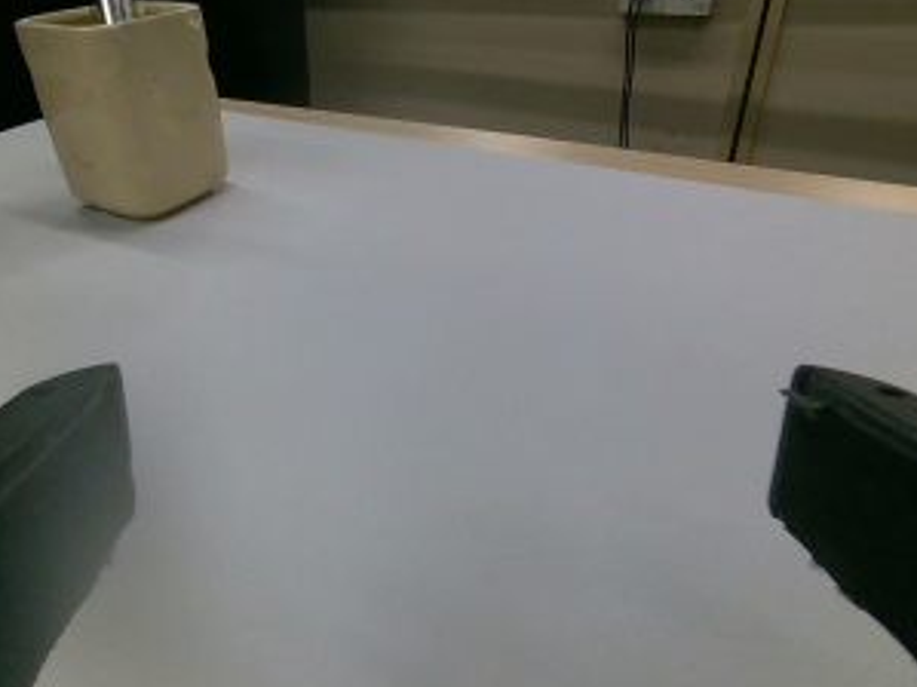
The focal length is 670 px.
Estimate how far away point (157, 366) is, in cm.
27.1
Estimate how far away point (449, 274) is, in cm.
32.0
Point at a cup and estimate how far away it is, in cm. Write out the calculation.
Pixel: (130, 105)
Edges: (51, 130), (213, 74)
Apparent size = √((213 − 51)² + (130 − 74)²) = 171 px
Physical size ≈ 9.8 cm
Distance = focal length × physical size ÷ apparent size = 670 × 9.8 ÷ 171 = 38.4 cm
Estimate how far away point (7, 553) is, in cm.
6.3
